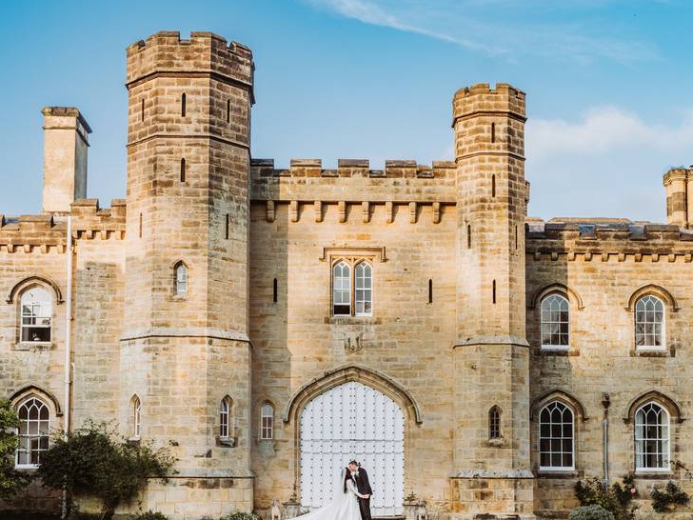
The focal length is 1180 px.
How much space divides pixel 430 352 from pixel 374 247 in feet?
9.31

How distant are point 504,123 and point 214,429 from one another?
31.8 ft

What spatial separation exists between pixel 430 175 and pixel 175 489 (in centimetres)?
944

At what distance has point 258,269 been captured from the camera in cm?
2797

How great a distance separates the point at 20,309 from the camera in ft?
92.9

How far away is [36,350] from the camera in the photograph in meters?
28.1

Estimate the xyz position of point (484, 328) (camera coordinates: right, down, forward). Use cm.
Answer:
(314, 155, 2696)

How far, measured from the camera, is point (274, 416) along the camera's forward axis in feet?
90.5

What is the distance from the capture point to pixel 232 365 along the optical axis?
26113mm

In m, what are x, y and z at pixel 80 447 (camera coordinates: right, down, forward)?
(-5.87, 4.12, 26.22)

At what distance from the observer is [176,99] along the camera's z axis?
87.1 feet

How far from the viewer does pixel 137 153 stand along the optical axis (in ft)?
88.4

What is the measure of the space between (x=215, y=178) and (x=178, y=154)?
3.20ft

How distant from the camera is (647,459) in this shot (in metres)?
28.7

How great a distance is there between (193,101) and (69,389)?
24.0 ft

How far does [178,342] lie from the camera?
25.7 meters

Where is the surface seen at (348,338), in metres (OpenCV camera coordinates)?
(0.06, 1.85, 27.89)

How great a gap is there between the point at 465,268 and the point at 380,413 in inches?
156
